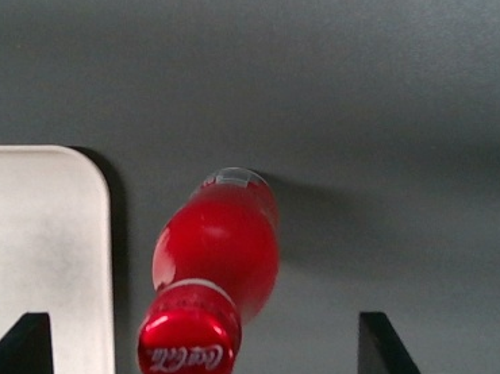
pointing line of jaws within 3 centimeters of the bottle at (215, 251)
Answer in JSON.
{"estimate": true}
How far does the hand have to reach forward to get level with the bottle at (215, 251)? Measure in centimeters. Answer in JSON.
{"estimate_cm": 1.9}
